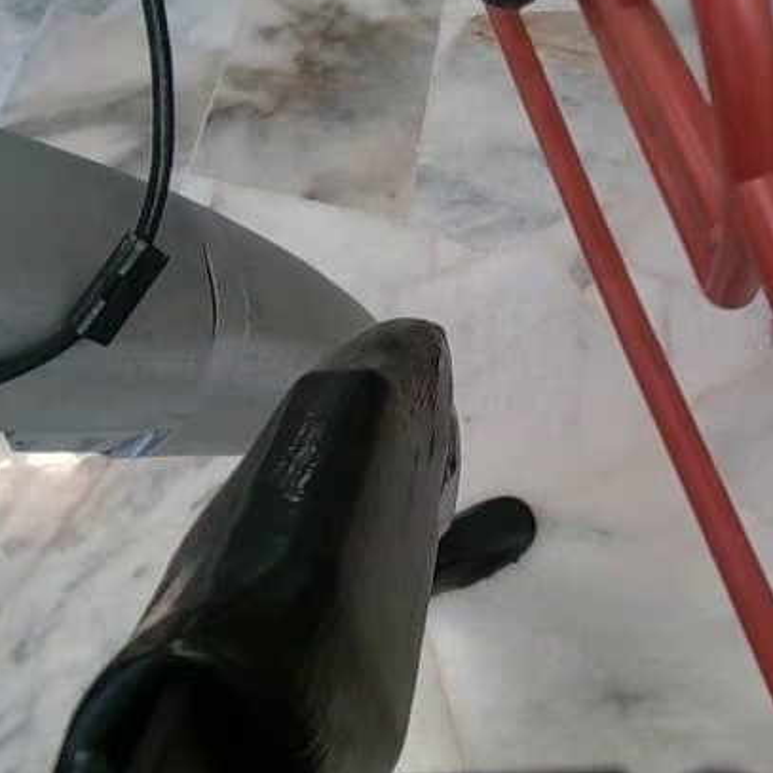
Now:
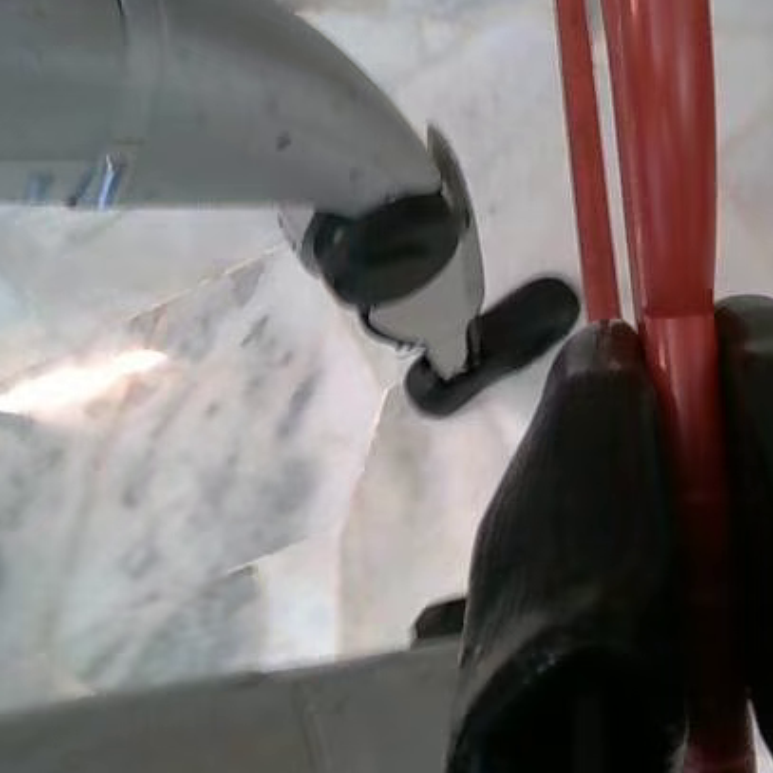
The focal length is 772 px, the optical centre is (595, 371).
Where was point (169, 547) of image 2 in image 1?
[46, 716]
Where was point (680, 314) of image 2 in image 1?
moved
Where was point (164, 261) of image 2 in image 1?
hidden
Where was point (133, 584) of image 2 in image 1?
out of view
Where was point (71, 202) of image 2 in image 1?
[112, 452]
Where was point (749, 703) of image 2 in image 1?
on the gripper
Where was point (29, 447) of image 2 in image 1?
out of view
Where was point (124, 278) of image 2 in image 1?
hidden
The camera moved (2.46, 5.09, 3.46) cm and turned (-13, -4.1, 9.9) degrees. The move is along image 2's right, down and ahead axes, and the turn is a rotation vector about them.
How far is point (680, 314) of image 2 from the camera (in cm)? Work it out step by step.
Match in image 1: it moved, so can't triangulate
Depth by eye: about 7.4 cm
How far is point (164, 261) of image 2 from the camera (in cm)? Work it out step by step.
Match in image 1: hidden, so can't triangulate
Depth by eye: about 89.3 cm
